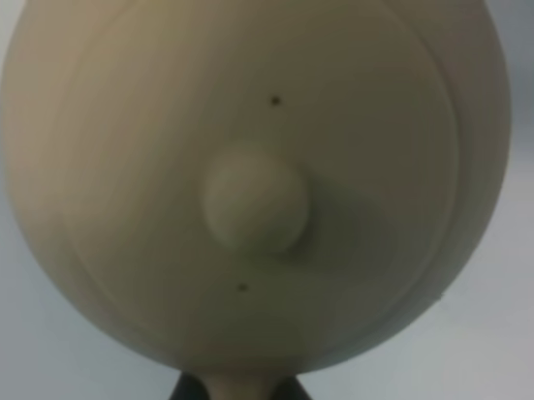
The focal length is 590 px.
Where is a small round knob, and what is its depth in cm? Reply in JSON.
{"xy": [257, 198], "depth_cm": 8.4}
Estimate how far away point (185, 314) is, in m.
0.096
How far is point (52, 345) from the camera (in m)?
0.404
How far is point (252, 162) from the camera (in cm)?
8.3
